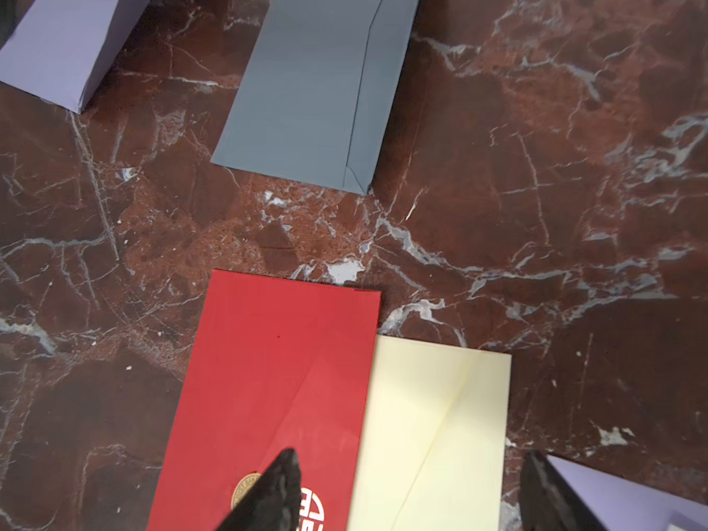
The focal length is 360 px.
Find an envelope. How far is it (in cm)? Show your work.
Location: (424, 518)
Edges: (359, 455), (502, 471)
Size in the image = sqrt((502 - 359)**2 + (471 - 455)**2) = 144 px
Actual size ~ 7.2 cm
Distance from the camera = focal length * actual size / size in the image = 360 * 7.2 / 144 = 18.0 cm
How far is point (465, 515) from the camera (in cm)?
17.0
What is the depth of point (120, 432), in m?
0.206
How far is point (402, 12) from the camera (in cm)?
24.0
